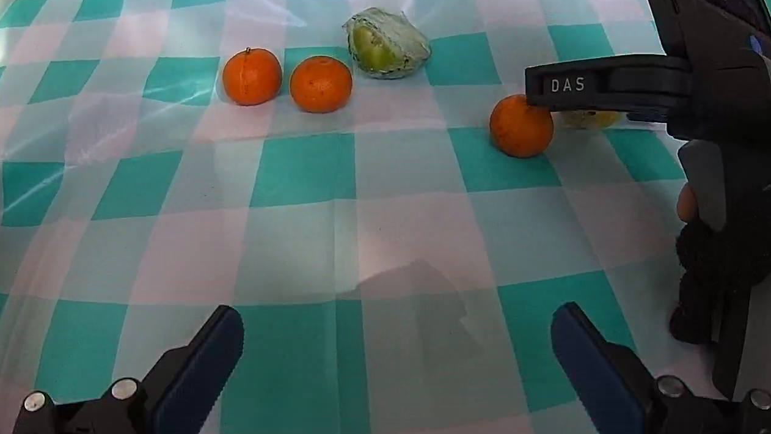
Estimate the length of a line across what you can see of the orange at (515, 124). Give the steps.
True size ≈ 3.7 cm
Edge pixels: (492, 111), (549, 144)
Size in the image = √((549 − 492)² + (144 − 111)²) = 66 px
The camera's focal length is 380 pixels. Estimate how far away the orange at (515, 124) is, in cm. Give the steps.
Distance = focal length × true size / size in the image = 380 × 3.7 / 66 = 21.3 cm
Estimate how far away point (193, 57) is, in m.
0.27
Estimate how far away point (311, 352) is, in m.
0.13
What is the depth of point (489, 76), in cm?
28.0
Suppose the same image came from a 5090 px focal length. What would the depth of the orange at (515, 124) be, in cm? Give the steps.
Distance = focal length × true size / size in the image = 5090 × 3.7 / 66 = 285.3 cm
